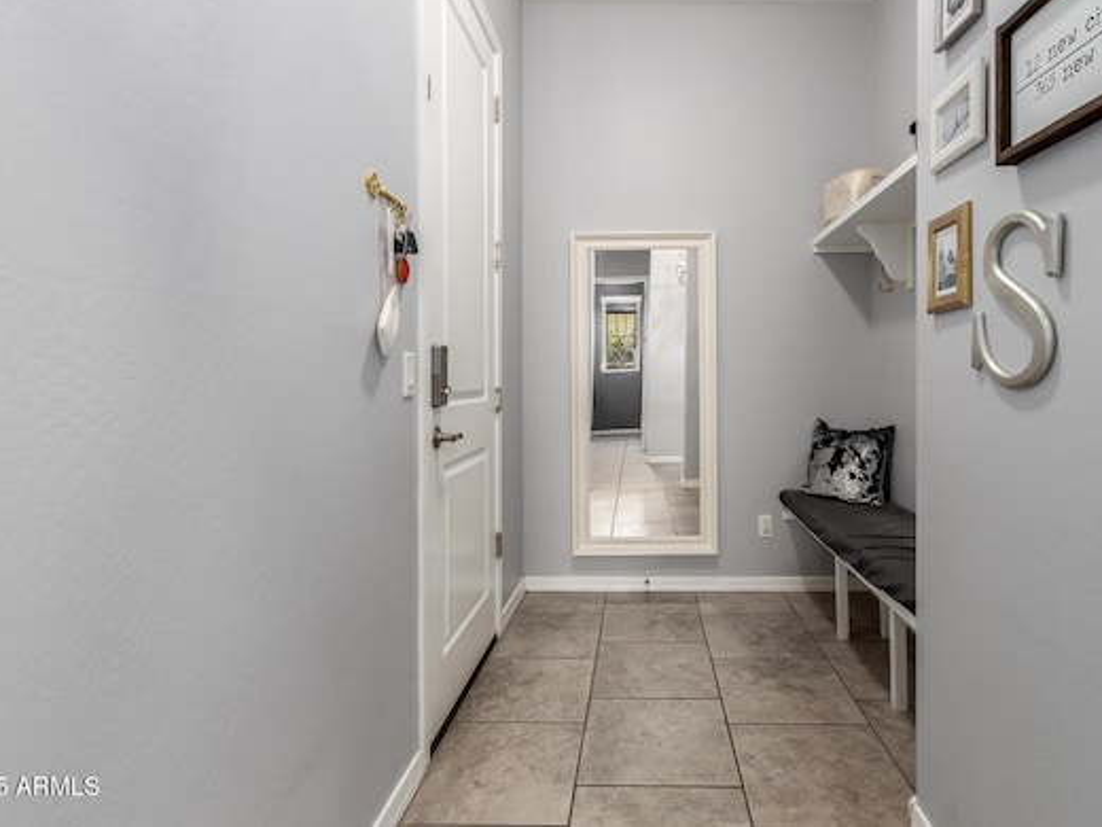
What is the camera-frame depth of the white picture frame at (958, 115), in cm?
125.4
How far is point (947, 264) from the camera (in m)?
1.302
